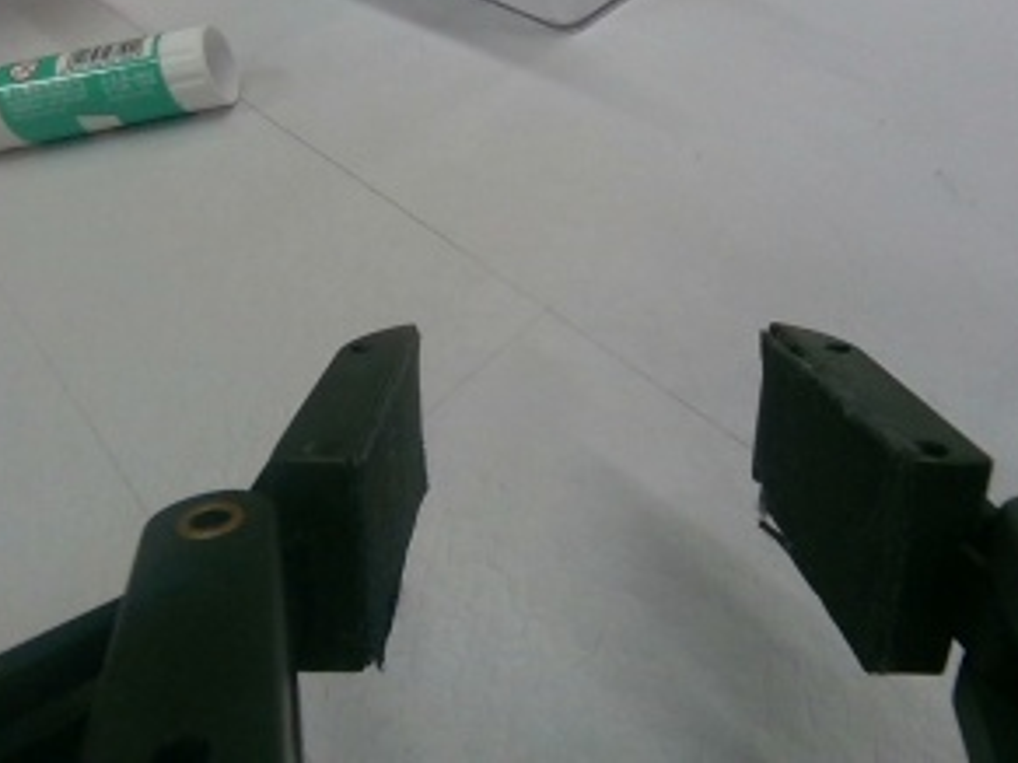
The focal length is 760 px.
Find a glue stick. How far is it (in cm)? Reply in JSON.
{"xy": [82, 85], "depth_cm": 23.7}
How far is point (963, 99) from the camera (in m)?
0.19
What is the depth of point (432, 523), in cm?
14.7
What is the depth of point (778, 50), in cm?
21.7
